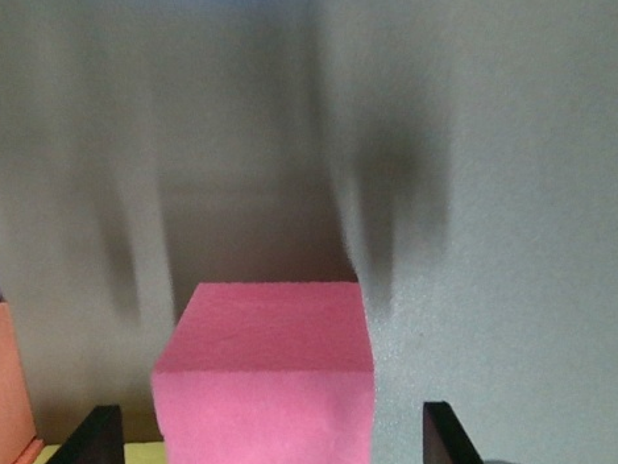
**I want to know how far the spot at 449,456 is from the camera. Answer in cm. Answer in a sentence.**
The camera is separated from the spot at 449,456 by 12.1cm.

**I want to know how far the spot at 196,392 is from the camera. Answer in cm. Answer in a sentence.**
The camera is separated from the spot at 196,392 by 12.9cm.

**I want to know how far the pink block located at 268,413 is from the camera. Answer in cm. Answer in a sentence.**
The camera is separated from the pink block located at 268,413 by 13.1cm.

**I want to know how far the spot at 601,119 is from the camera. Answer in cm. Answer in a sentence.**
The camera is separated from the spot at 601,119 by 16.9cm.

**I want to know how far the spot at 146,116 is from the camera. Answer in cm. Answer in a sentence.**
The camera is separated from the spot at 146,116 by 17.1cm.

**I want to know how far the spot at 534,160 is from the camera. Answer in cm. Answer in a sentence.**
The camera is separated from the spot at 534,160 by 17.3cm.

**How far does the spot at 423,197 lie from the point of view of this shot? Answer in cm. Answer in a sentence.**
The spot at 423,197 appears at a camera distance of 17.8cm.

